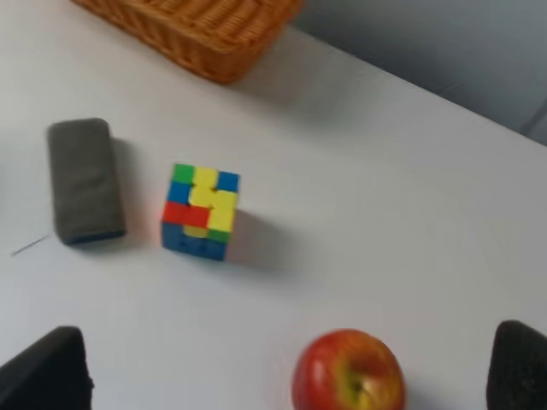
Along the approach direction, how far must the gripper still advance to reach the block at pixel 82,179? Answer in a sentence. Counting only the direction the gripper points, the block at pixel 82,179 is ahead of the jaw tips by 31.3 centimetres.
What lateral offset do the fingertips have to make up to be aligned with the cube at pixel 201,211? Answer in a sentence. To be in line with the cube at pixel 201,211, the fingertips should slide 5.8 centimetres left.
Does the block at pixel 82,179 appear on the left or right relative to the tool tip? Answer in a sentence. Relative to my fingers, the block at pixel 82,179 is on my left.
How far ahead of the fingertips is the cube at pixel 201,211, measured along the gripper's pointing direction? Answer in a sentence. For the fingertips to be even with the cube at pixel 201,211, the arm must advance 27.0 centimetres.
